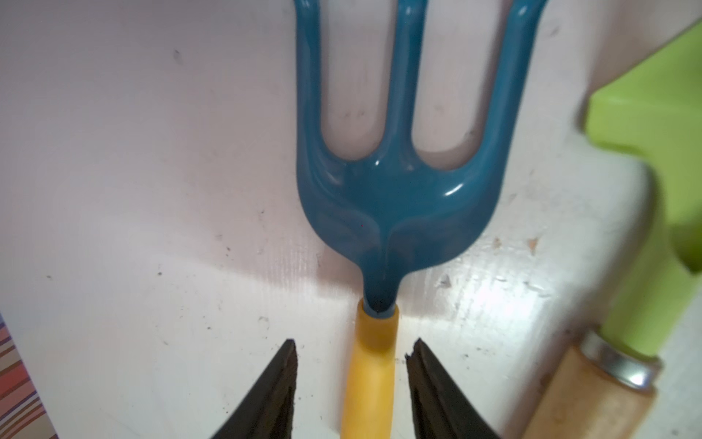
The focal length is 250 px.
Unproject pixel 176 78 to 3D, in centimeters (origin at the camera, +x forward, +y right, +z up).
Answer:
(9.6, -6.9, 5.1)

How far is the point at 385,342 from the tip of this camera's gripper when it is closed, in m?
0.014

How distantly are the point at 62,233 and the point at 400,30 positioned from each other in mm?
192

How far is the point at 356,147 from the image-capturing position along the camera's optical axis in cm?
9.1

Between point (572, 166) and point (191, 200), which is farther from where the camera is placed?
point (191, 200)

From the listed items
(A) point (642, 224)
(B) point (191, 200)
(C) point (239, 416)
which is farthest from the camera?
(B) point (191, 200)

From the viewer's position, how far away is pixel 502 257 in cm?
9.4

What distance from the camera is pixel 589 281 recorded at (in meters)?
0.091

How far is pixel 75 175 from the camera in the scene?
11.9 cm

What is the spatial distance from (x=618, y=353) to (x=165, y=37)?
0.634 feet

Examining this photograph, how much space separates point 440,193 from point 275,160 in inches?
2.53

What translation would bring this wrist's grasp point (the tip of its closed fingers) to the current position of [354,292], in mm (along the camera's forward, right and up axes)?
(16, 1, 19)

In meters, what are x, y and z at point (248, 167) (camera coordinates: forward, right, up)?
(0.101, -0.043, 0.019)

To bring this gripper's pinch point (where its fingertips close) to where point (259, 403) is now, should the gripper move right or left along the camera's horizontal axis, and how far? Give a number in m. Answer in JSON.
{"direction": "left", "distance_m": 0.025}

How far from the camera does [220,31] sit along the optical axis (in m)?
0.088

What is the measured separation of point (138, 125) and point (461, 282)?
0.150 m

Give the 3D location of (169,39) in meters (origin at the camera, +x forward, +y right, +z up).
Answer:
(0.092, -0.068, 0.062)

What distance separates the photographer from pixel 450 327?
10.8cm

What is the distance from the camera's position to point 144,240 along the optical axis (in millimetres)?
123

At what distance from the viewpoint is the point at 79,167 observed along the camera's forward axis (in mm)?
117

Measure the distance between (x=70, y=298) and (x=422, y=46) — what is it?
0.228 meters

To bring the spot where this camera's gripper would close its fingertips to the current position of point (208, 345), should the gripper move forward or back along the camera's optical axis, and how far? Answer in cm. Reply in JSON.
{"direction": "forward", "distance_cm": 4.4}

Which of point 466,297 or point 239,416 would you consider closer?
point 239,416

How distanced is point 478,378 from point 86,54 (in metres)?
0.212

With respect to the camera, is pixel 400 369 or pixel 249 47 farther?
pixel 400 369

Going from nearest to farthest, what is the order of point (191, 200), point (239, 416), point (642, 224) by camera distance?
1. point (239, 416)
2. point (642, 224)
3. point (191, 200)

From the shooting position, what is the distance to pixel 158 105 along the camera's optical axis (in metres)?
0.100
